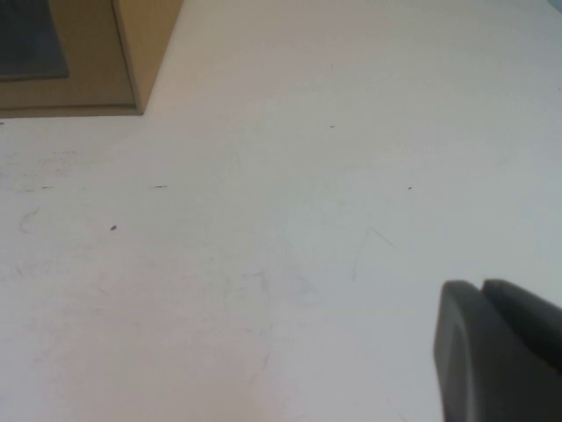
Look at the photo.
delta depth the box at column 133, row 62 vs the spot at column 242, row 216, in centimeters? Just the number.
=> 6.8
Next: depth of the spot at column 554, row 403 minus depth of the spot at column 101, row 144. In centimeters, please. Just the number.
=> -33.9
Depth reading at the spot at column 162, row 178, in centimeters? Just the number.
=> 37.4
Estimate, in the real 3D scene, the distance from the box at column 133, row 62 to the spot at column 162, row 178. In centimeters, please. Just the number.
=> 10.1
